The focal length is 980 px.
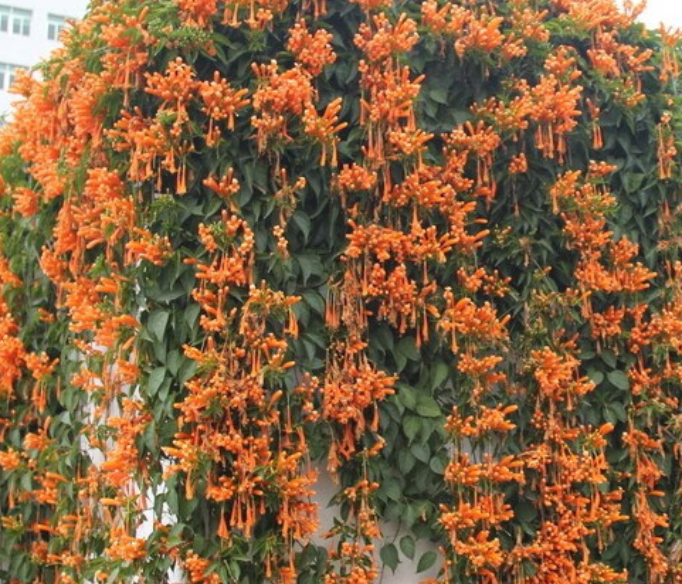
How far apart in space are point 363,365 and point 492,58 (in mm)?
1229

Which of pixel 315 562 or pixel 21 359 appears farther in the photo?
pixel 21 359

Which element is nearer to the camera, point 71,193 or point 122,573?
point 122,573

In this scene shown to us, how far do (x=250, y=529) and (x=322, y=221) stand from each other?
3.30 feet

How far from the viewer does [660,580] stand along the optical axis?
337 centimetres

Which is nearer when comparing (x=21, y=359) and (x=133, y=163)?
(x=133, y=163)

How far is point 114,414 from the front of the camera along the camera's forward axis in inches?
129

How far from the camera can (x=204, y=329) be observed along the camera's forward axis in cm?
286

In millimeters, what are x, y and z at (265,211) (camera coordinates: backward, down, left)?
(-3031, -247, 232)

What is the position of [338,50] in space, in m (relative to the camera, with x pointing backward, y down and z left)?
(-3.34, -0.82, 0.01)

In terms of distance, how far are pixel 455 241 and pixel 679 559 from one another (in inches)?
53.1

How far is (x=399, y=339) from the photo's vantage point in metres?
3.21

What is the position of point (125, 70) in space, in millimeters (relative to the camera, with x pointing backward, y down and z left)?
(-3050, -689, 669)

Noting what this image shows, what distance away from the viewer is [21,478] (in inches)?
140

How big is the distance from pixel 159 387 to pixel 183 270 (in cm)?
36

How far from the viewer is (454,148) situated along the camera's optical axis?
10.9ft

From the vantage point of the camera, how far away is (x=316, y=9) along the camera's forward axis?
10.8ft

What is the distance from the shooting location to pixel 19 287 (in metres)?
3.83

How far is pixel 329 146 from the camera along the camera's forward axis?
10.1 ft

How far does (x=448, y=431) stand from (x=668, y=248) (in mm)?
1189

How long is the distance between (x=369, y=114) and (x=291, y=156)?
0.96ft
